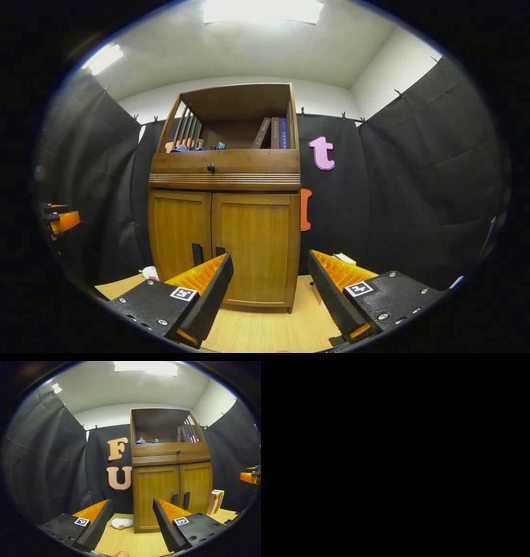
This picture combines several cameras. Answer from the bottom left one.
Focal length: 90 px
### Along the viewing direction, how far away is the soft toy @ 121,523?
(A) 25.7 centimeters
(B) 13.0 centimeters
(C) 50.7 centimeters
C

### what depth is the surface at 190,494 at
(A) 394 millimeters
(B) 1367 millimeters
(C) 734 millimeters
A

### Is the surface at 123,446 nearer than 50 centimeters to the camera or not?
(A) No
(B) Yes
A

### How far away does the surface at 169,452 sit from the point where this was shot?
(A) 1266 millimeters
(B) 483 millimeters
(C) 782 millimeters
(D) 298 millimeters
B

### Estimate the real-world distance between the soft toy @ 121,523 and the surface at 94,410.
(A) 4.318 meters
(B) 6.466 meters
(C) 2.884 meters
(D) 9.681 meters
C

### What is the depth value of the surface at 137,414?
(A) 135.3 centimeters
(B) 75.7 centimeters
B

